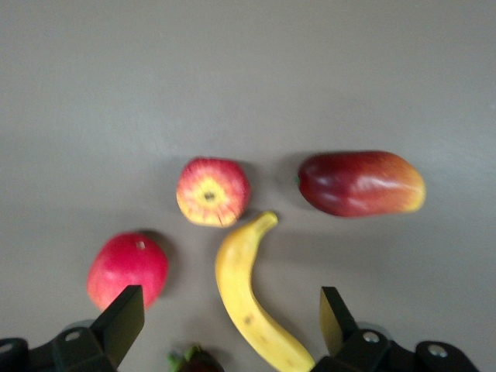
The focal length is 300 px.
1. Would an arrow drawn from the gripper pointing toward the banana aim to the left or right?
Right
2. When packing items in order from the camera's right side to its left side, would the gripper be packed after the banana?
Yes
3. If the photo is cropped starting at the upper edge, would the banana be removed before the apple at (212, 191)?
No
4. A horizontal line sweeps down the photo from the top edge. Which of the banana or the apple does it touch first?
The apple
